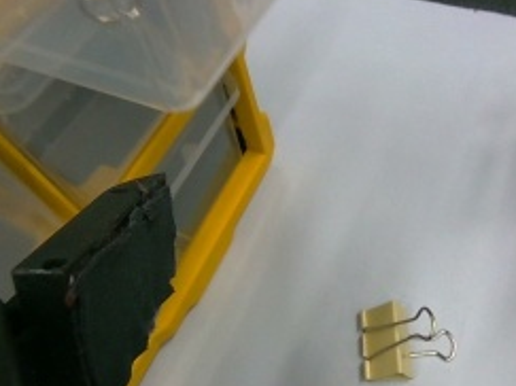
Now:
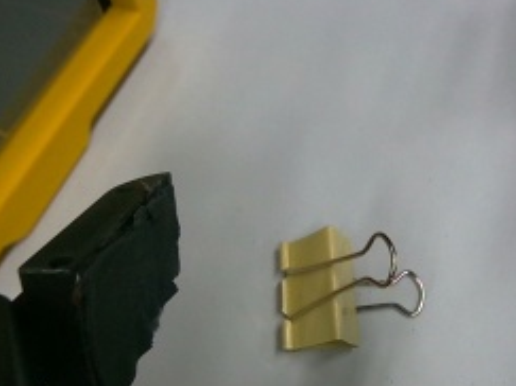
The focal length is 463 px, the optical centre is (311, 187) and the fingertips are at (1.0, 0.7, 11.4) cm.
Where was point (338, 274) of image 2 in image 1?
[399, 332]
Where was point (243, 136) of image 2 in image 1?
[332, 237]
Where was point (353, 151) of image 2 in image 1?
[407, 248]
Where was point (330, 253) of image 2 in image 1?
[394, 318]
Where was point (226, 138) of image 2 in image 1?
[321, 238]
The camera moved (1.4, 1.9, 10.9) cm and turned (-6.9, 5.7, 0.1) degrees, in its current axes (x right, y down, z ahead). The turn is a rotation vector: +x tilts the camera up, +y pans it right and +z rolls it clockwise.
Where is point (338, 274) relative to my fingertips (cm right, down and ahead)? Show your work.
Same point in image 1: (399, 332)
Lens distortion: small, but the parallax is too slight for a reliable depth
Depth by eye ≈ 16.6 cm
Right of the camera = (x − centre x) × depth ÷ focal length = (338 − 311) × 16.6 ÷ 463 = 1.0 cm
Down from the camera = (y − centre y) × depth ÷ focal length = (274 − 187) × 16.6 ÷ 463 = 3.1 cm
Offset = (right, down, depth) − fingertips = (1.0, 3.1, 16.6) − (1.0, 0.7, 11.4) = (0.0, 2.4, 5.2) cm
Would closing now pinch that exact spot? no
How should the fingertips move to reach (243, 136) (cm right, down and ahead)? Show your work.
Same point in image 1: (332, 237)
Lens distortion: small
Without the rotation = (332, 237) rotated by (6.9, -5.7, -0.1) degrees = (286, 181)
Parallax in y = 181 − 136 = 45 px
Pixels from centre = 181 − 187 = -6 px
Depth = (focal length × move down − pixels from centre × move ahead) ÷ parallax = (463 × 1.9 − (-6) × 10.9) ÷ 45 = (879.7 − (-65.4)) ÷ 45 = 945.1 ÷ 45 = 21.0 cm
Right of the camera = (x − centre x) × depth ÷ focal length = (243 − 311) × 21.0 ÷ 463 = -3.1 cm
Down from the camera = (y − centre y) × depth ÷ focal length = (136 − 187) × 21.0 ÷ 463 = -2.3 cm
Offset = (right, down, depth) − fingertips = (-3.1, -2.3, 21.0) − (1.0, 0.7, 11.4) = (-4.1, -3.0, 9.6) cm
Would closing now pinch that exact spot? no
